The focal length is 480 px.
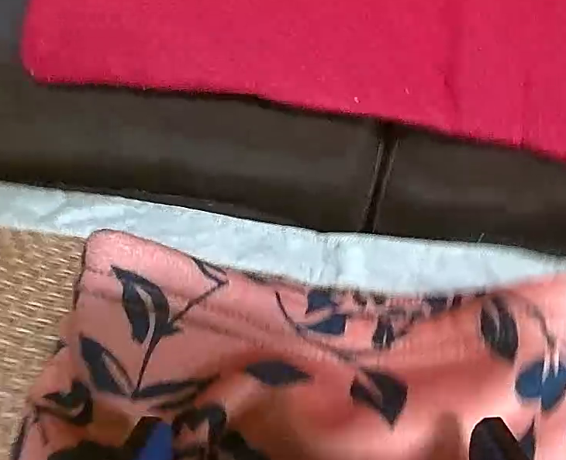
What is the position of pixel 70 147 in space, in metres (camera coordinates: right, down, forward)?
(-0.140, -0.057, 0.292)

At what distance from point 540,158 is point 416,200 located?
3.65 inches

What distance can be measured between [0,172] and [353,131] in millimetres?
244

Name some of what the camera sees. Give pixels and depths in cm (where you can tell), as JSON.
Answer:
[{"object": "dark brown sofa", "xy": [166, 153], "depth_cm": 29.5}, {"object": "salmon garment", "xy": [398, 386]}]

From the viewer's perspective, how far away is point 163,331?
0.150 m

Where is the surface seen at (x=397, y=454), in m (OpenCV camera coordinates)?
(0.031, 0.062, 0.119)

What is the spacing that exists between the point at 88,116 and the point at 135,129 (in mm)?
33

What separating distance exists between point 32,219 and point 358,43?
0.209 metres

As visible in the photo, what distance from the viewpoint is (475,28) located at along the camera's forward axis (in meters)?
0.261

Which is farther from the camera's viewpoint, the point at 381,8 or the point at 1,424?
the point at 381,8

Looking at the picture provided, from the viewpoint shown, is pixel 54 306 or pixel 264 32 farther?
pixel 264 32

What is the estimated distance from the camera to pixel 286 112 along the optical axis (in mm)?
288

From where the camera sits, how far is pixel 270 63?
0.889 ft

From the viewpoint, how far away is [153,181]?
11.86 inches

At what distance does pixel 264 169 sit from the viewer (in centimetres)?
30.0

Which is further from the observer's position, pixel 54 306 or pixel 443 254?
pixel 443 254

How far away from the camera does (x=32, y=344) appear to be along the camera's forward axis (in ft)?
0.575

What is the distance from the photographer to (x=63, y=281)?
0.201 meters
